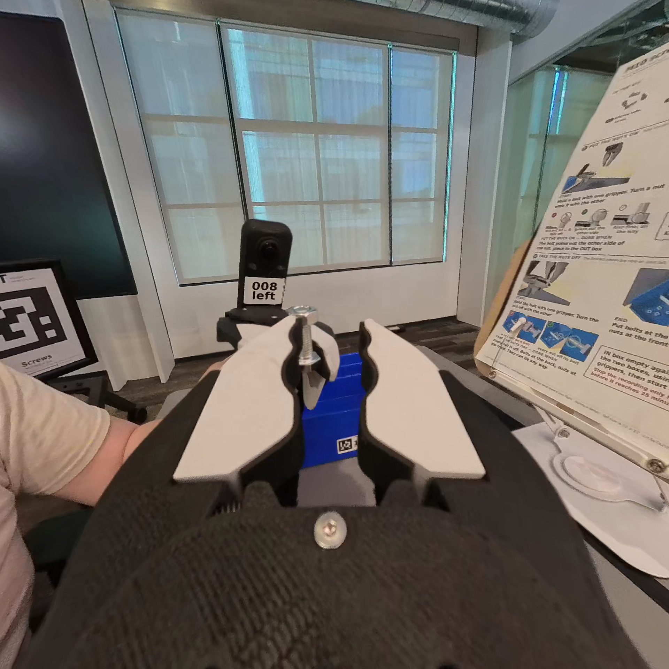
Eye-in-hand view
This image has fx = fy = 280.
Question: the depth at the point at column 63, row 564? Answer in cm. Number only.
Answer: 44.1

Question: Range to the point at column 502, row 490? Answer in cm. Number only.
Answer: 6.0

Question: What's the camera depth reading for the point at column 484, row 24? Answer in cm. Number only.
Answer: 225.7

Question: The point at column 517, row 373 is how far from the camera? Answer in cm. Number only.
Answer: 40.0

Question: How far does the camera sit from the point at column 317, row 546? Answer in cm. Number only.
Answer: 4.9

